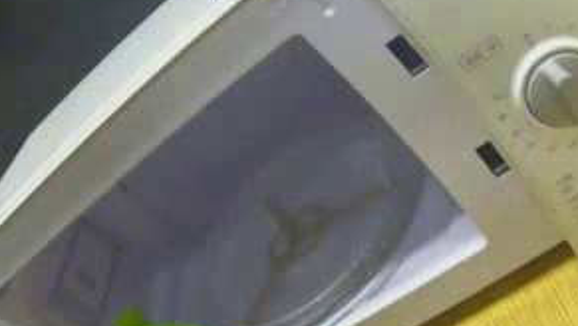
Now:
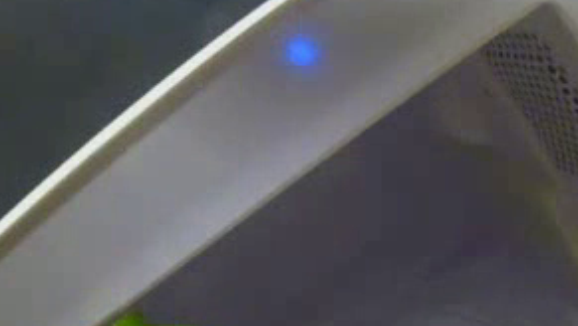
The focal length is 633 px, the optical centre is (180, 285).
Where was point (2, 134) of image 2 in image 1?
[52, 37]
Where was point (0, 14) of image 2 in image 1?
out of view
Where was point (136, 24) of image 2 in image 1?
out of view
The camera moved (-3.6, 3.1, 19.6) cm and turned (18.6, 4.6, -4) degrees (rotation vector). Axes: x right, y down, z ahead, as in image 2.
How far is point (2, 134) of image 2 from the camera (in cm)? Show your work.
Match in image 1: (52, 37)
Lens distortion: too large to triangulate
Depth by eye ≈ 43.2 cm
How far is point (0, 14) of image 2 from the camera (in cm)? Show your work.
Match in image 1: out of view, so can't triangulate
Depth by eye ≈ 40.6 cm
